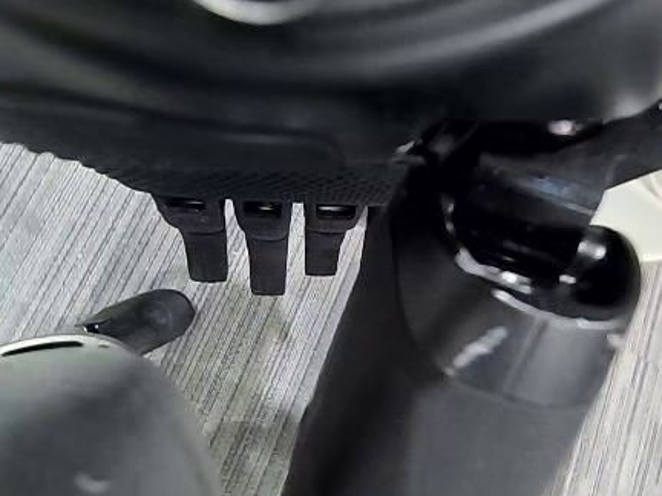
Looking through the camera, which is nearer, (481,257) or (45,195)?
(481,257)

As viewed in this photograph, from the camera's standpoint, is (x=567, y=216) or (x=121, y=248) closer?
(x=567, y=216)

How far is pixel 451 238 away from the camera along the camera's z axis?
0.231 ft

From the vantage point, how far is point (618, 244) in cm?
7.0

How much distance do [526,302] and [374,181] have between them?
0.113ft

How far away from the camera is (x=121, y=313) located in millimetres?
518

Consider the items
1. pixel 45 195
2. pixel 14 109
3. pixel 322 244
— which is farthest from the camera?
pixel 45 195

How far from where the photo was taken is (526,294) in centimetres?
6.7

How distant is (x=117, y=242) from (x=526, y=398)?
2.108ft

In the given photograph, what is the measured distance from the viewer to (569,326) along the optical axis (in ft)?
0.213

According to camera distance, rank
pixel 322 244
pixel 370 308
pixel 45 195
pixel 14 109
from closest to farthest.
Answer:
pixel 14 109, pixel 370 308, pixel 322 244, pixel 45 195

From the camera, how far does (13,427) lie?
0.150 m

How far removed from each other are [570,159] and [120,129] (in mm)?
61

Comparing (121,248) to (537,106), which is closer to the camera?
(537,106)

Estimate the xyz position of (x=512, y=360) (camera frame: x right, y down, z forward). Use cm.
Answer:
(2.7, 1.7, 6.7)

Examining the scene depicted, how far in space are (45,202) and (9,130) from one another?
0.635 meters

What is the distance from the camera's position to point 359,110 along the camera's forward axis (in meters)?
0.059

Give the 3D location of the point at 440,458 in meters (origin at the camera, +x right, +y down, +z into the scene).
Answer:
(0.018, 0.035, 0.076)

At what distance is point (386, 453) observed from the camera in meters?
0.080

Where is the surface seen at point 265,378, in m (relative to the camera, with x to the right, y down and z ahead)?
(-0.095, 0.193, 0.667)

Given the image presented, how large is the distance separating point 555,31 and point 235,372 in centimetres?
65.6

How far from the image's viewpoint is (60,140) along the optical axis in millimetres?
64
